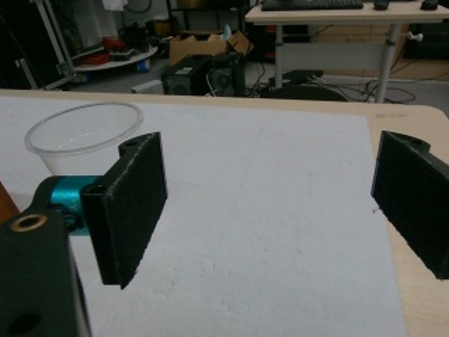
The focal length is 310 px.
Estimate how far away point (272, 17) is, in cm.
127.3
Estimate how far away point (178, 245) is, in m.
0.232
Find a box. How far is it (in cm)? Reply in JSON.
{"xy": [192, 42], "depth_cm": 249.5}
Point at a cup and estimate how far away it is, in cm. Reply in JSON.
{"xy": [75, 139], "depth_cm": 21.5}
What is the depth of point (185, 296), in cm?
19.5
